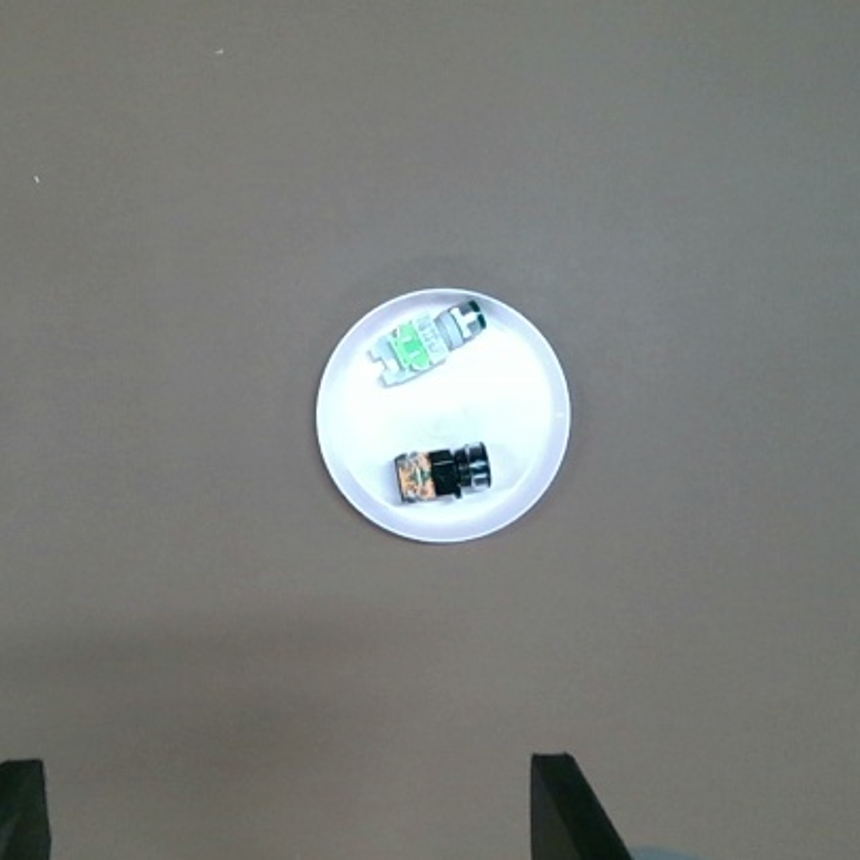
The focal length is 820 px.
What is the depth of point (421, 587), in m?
0.620
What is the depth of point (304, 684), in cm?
62.4
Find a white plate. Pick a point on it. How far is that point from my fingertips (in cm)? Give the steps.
Where the fingertips would meet: pixel (288, 771), depth ≈ 16.4 cm
White plate: pixel (500, 393), depth ≈ 61.0 cm
Ahead = object depth - fingertip depth = 61.0 - 16.4 = 44.6 cm
Right of the fingertips ≈ 12.8 cm
Down from the fingertips ≈ -11.8 cm
Distance = sqrt(ahead^2 + right^2 + down^2) = sqrt(44.6^2 + 12.8^2 + (-11.8)^2) = 47.9 cm
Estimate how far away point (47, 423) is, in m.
0.622
